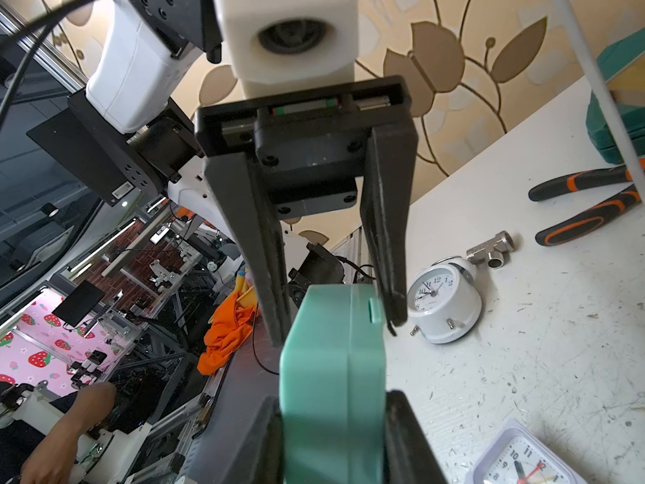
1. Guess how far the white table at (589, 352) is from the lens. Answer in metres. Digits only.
0.240
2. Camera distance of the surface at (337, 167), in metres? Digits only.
0.142
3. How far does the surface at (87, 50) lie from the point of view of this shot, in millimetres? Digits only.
643
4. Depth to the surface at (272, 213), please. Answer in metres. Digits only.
0.153
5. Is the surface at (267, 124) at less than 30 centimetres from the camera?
Yes.
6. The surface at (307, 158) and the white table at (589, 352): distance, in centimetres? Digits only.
27.3
